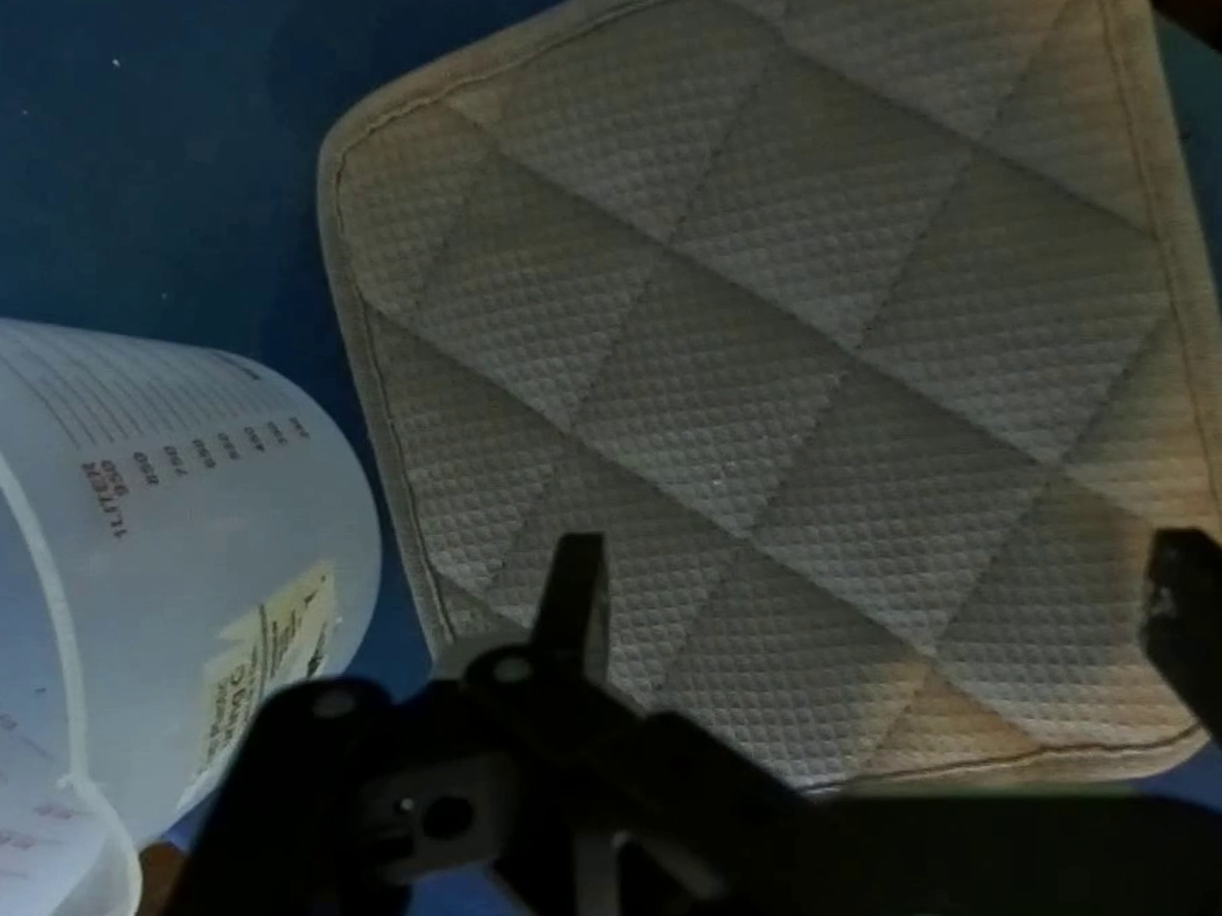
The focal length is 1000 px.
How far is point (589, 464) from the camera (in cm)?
26.5
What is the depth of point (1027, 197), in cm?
22.9
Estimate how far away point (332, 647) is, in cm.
25.1
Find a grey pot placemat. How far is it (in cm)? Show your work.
Pixel: (770, 365)
Edges: (381, 483), (1217, 294)
Apparent size = sqrt((1217 - 381)**2 + (483 - 294)**2) = 857 px
Actual size ~ 21.5 cm
Depth = focal length * actual size / apparent size = 1000 * 21.5 / 857 = 25.1 cm
